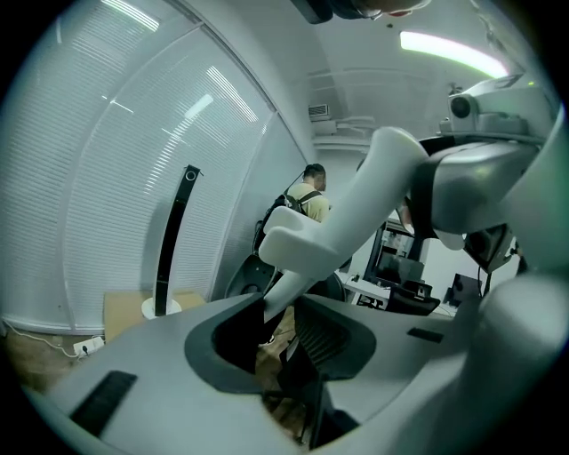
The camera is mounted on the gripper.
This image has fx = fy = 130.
**Tell me how far into the scene the black curved stand at [174, 239] sits, measured from the camera.**
around 1.9 feet

**Is the spot at pixel [283, 181] or is the spot at pixel [314, 137] the farther one from the camera?**
the spot at pixel [314, 137]

**What is the depth value of the spot at pixel [204, 186]?**
around 3.0 feet

**camera to the spot at pixel [332, 135] longer than camera to the spot at pixel [282, 188]? Reply YES or NO.**
YES

**Can you tell how far the spot at pixel [353, 134] is from the camera?**
around 6.1 feet

**How long would a straight line from the spot at pixel [314, 137] to the black curved stand at [174, 239] be?**
around 8.6 feet

**Please verify whether the lens is less than 10 feet from the spot at pixel [400, 273]. Reply YES or NO.**
YES

